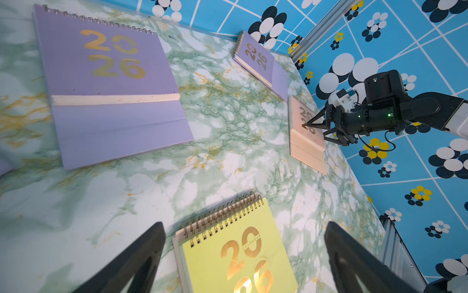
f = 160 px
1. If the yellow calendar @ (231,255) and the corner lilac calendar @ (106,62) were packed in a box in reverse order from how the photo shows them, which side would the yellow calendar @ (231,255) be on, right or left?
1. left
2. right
1
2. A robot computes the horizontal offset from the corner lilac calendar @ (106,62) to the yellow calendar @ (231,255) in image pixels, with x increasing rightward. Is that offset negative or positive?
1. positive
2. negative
1
